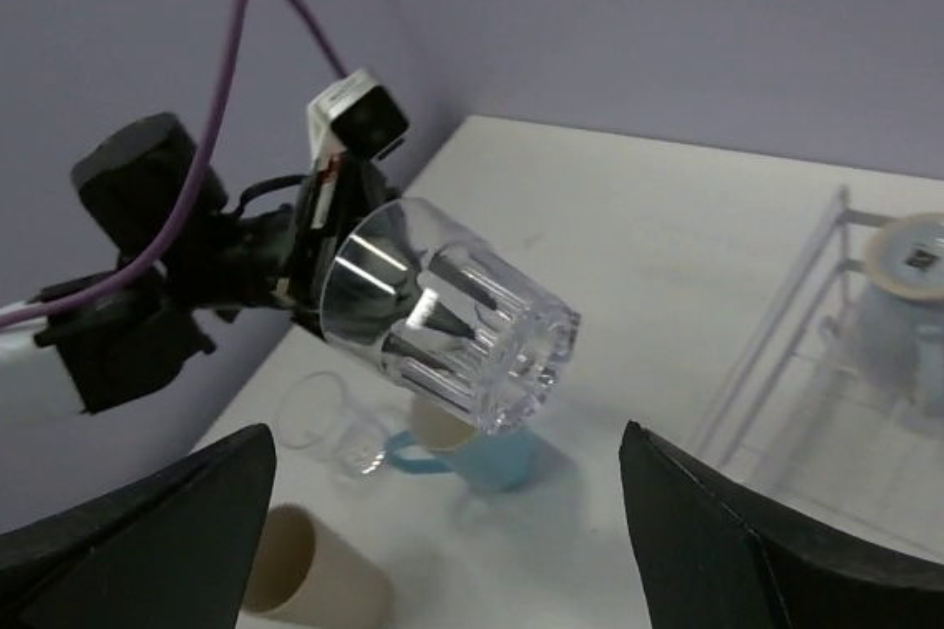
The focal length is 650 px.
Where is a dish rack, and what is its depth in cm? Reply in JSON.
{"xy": [843, 450], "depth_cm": 47.7}
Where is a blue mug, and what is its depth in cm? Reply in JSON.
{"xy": [490, 462], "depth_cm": 53.0}
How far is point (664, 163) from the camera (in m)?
0.716
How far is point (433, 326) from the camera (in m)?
0.272
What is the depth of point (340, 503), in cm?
66.4
